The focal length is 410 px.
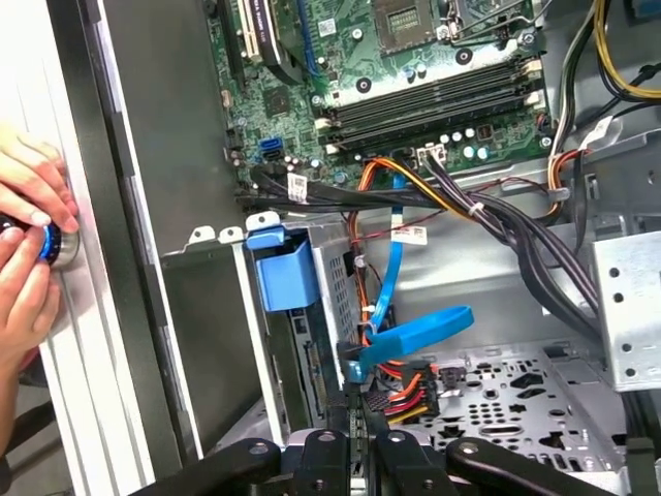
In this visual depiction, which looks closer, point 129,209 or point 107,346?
point 129,209

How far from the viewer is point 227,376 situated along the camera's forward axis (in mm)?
278

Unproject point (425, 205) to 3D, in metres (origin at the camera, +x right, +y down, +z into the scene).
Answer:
(0.063, -0.031, 0.266)

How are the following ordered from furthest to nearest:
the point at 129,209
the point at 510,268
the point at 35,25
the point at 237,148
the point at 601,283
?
the point at 35,25 > the point at 237,148 > the point at 510,268 > the point at 129,209 > the point at 601,283

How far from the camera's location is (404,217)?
286 millimetres

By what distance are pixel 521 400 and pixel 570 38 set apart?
25.0cm

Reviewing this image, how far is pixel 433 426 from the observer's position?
0.797 ft

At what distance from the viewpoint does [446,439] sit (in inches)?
8.96

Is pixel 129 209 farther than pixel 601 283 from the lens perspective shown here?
Yes

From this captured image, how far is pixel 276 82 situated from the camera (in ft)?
1.101

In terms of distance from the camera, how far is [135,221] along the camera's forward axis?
20.3 cm

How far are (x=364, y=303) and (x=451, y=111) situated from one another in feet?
0.503

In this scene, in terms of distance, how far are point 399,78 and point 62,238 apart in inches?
14.16

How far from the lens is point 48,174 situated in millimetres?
396

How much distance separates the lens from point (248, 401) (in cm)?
29.8

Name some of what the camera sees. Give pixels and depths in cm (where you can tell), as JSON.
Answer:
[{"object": "flat blue data cable", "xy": [413, 336]}, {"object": "small blue-ringed knob", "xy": [46, 243], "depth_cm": 39.6}]

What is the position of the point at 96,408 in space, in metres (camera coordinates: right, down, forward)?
(-0.255, 0.172, 0.447)

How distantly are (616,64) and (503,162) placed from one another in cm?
9.7
